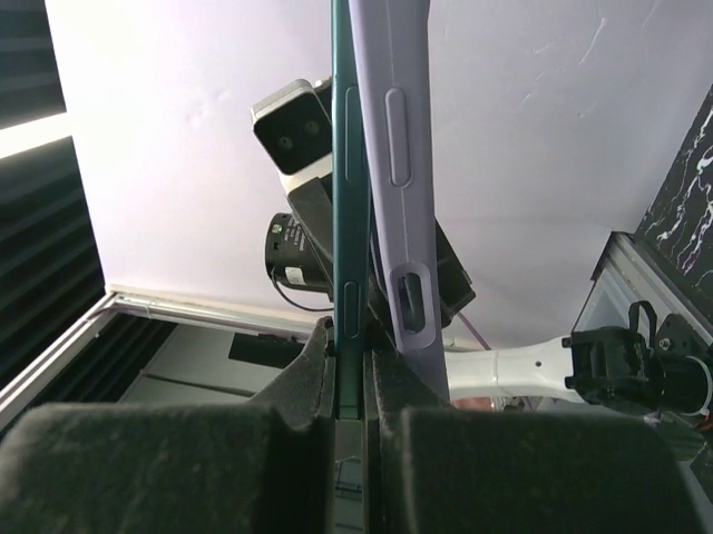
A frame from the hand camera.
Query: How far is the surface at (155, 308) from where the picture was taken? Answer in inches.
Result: 35.4 inches, roughly.
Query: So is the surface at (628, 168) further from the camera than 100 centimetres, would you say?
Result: nope
